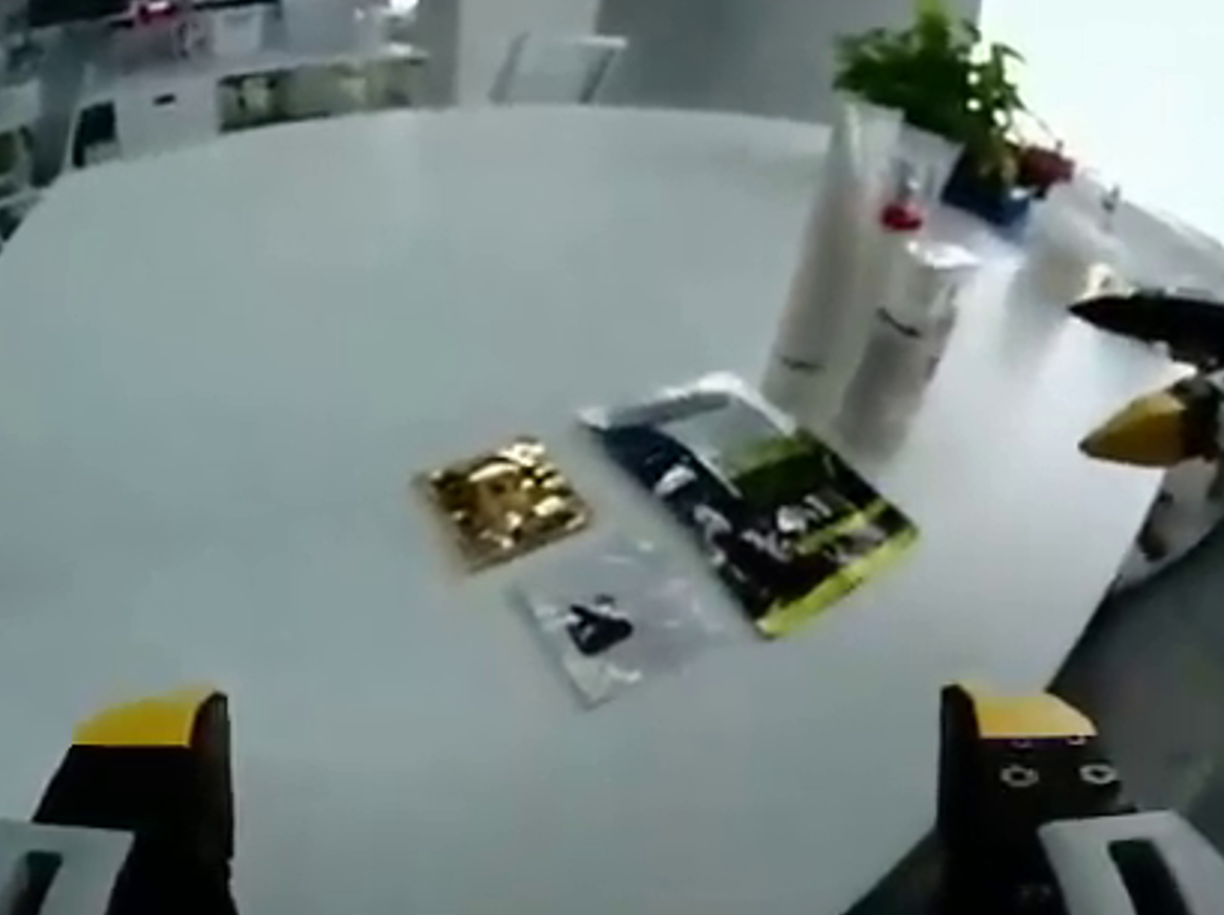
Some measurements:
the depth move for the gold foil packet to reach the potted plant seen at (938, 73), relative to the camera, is farther
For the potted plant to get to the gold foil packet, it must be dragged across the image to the left.
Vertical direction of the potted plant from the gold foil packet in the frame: up
